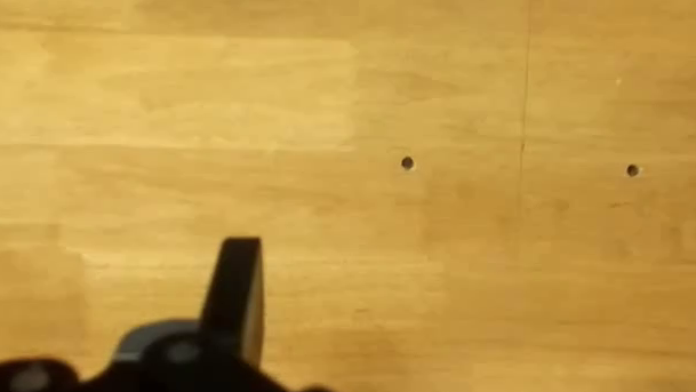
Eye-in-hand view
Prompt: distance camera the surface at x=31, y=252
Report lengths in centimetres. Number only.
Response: 59.5

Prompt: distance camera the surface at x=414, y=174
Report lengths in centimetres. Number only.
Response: 59.3

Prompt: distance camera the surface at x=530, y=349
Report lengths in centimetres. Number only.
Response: 61.3

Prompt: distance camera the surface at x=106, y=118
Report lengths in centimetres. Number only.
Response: 58.3

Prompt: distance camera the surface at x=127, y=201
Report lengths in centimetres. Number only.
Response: 59.1

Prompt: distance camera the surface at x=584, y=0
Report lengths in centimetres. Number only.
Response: 57.9

